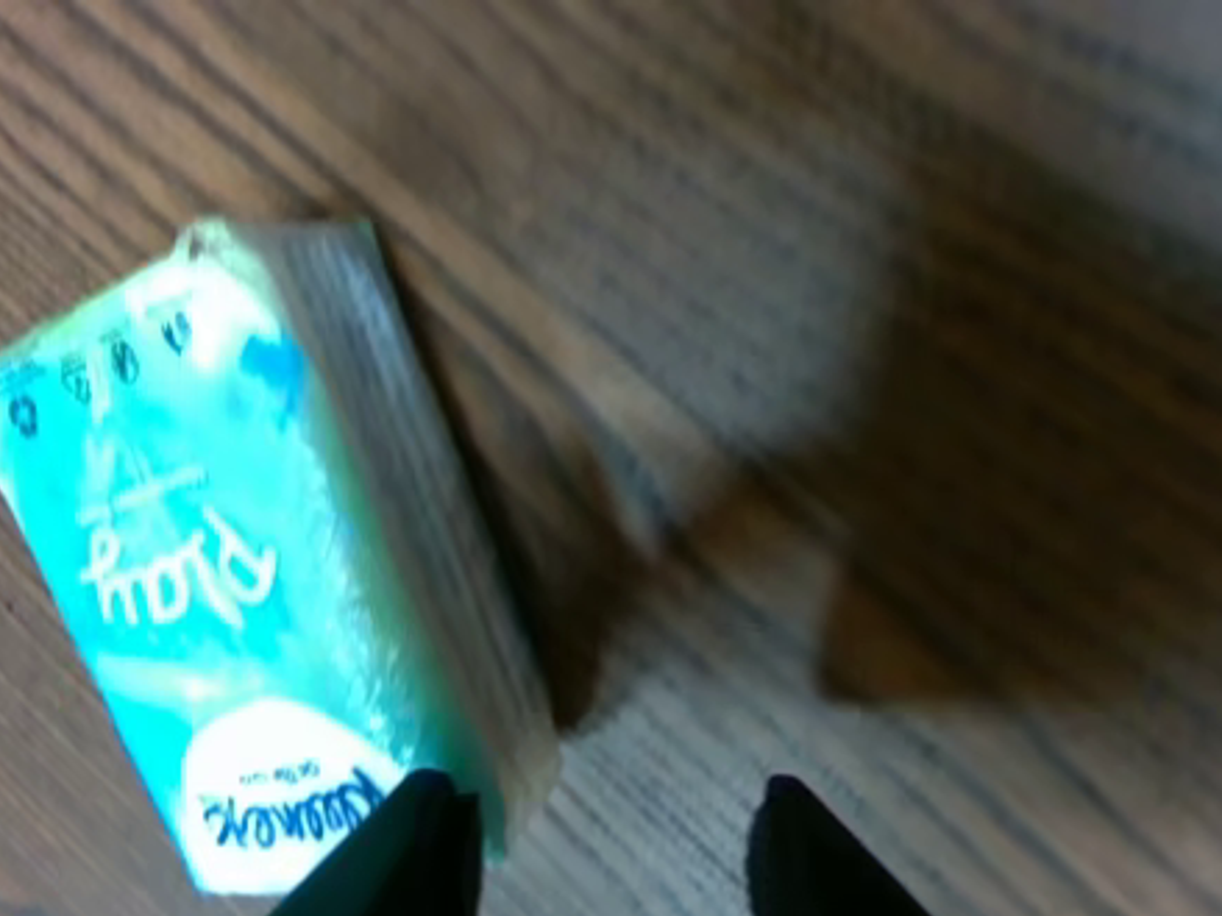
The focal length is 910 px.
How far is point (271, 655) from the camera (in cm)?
10.0
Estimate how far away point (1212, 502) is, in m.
0.089
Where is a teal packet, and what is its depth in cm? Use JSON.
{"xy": [207, 421], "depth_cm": 9.4}
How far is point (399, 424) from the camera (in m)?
0.106
